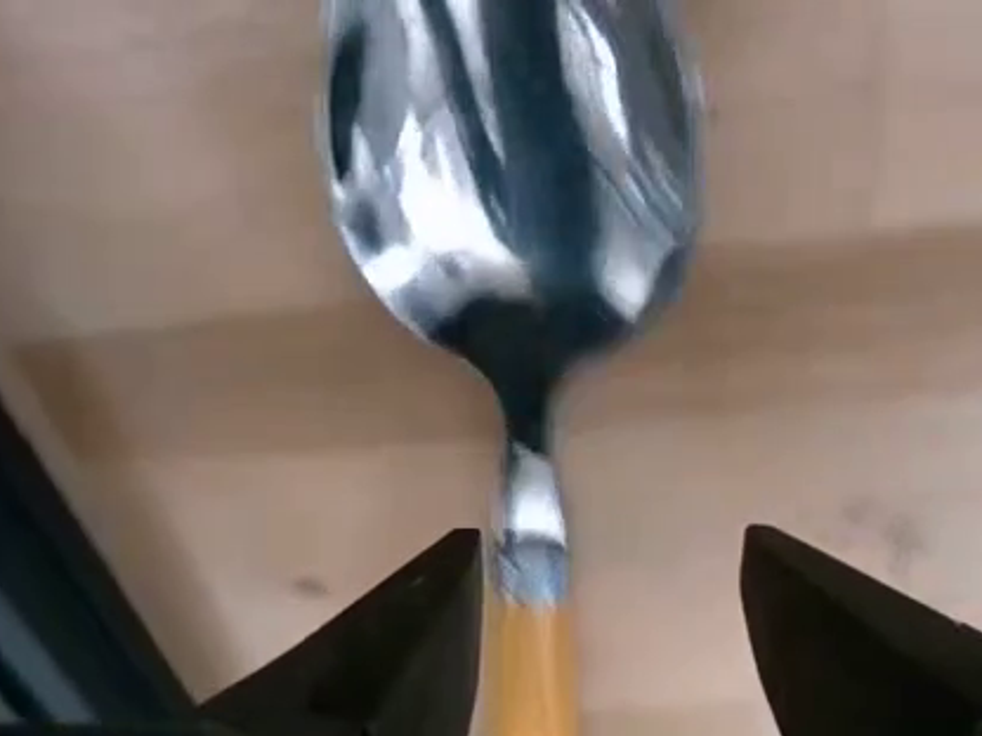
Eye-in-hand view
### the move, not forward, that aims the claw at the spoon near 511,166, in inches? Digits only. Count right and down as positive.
(-0.5, -2.1)

